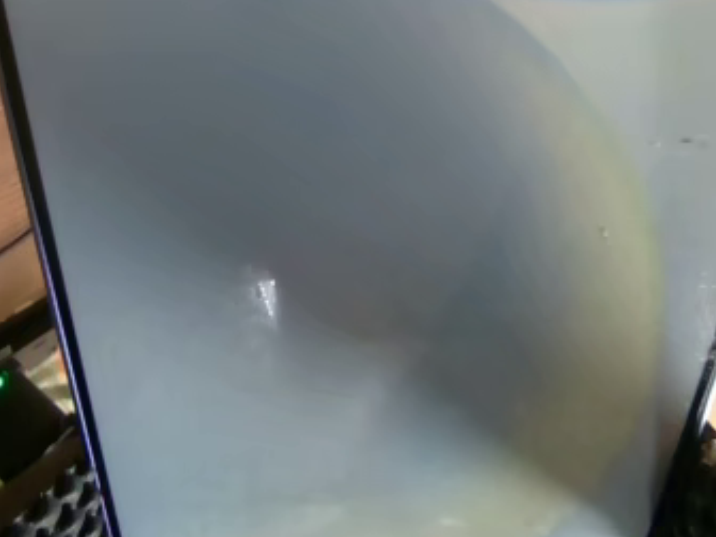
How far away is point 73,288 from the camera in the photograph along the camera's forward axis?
0.248ft

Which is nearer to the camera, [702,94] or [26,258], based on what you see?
[702,94]

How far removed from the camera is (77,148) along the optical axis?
0.068 metres

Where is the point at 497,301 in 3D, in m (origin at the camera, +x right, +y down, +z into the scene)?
(0.015, 0.004, 0.077)

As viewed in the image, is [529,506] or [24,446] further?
[24,446]

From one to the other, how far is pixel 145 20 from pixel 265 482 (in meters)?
0.058

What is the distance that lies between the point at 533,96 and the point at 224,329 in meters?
0.041

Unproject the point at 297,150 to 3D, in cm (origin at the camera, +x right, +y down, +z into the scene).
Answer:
(-0.6, -1.2, 6.8)

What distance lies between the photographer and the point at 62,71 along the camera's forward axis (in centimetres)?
6.4

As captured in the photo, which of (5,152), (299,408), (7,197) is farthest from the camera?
(7,197)

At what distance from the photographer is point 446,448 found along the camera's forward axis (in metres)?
0.087

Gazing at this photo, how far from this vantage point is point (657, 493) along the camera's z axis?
91 millimetres

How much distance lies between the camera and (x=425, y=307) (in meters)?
0.077

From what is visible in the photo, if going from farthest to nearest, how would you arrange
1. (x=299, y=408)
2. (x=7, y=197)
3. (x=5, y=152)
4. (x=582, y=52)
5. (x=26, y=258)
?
(x=26, y=258) → (x=7, y=197) → (x=5, y=152) → (x=299, y=408) → (x=582, y=52)

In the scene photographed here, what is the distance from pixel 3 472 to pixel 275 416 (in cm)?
48.4

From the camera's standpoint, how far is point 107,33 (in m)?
0.062

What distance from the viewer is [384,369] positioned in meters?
0.081

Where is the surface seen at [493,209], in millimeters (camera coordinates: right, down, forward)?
(14, -6, 71)

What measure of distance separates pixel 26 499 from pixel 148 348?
20 mm

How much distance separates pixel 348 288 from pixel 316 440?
0.073ft

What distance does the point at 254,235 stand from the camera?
73mm

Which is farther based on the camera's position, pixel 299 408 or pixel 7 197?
pixel 7 197
